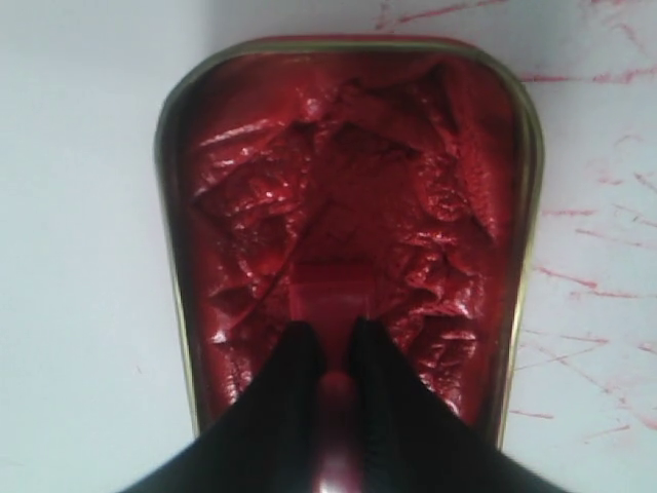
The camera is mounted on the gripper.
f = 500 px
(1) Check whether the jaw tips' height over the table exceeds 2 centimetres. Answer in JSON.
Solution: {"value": true}
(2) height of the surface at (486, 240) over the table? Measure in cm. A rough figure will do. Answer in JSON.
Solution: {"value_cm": 2}
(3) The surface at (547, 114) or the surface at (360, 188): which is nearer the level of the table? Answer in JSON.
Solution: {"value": "surface at (547, 114)"}
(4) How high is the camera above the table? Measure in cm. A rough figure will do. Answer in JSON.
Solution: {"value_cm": 13}
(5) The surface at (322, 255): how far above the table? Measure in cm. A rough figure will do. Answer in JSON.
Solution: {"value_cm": 3}
